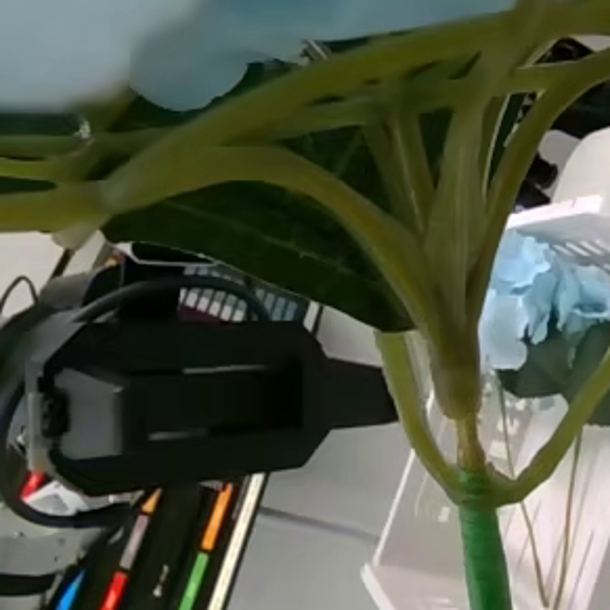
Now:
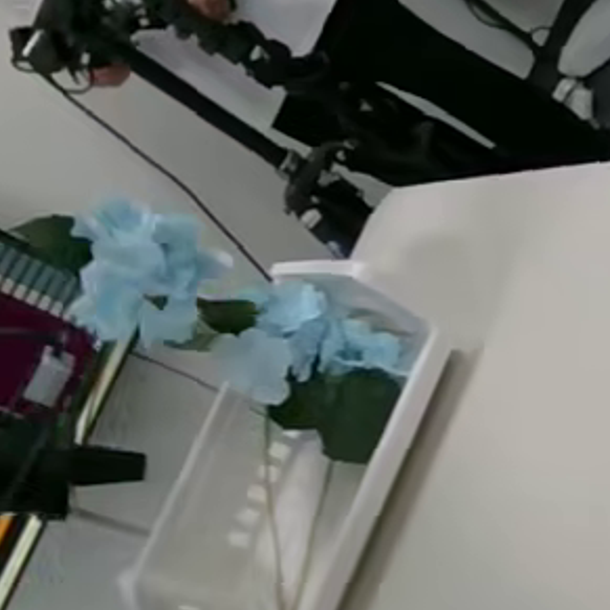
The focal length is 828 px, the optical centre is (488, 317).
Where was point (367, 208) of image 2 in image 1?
[550, 166]
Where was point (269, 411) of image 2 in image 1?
[503, 379]
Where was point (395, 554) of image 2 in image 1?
out of view
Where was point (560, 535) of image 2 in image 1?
out of view
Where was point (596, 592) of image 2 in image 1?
out of view
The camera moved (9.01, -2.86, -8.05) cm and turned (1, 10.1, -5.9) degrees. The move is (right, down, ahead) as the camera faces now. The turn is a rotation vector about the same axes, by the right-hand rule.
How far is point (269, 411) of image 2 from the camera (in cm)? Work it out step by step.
In image 1: (503, 379)
Lens distortion: small
With the camera's turn undone = (503, 379) rotated by (-1, -10.1, 5.9) degrees = (349, 388)
Shift in x = 349 − 269 = 80 px
Pixels from centre = 349 − 488 = -139 px
Depth = (focal length × move right − pixels from centre × move ahead) ÷ shift = (828 × 9.01 − (-139) × (-8.05)) ÷ 80 = (7460.28 − 1118.95) ÷ 80 = 6341.33 ÷ 80 = 79.3 cm
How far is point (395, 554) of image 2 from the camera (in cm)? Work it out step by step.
In image 1: out of view, so can't triangulate
Depth by eye ≈ 66.6 cm
